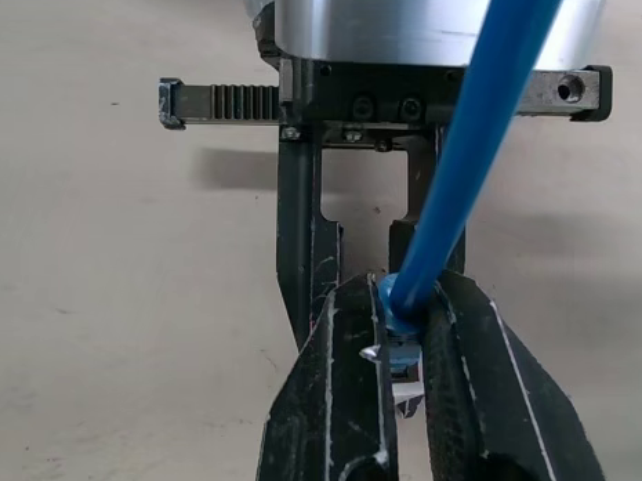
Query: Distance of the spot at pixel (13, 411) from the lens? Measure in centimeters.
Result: 13.6 centimeters.
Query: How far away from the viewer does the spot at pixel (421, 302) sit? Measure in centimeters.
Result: 8.2 centimeters.
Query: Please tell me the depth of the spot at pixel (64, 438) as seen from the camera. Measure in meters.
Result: 0.135 meters.
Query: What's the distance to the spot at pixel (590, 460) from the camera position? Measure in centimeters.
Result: 5.8 centimeters.
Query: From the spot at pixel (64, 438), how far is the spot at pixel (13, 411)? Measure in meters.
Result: 0.014 meters.
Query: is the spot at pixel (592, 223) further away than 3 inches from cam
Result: Yep.
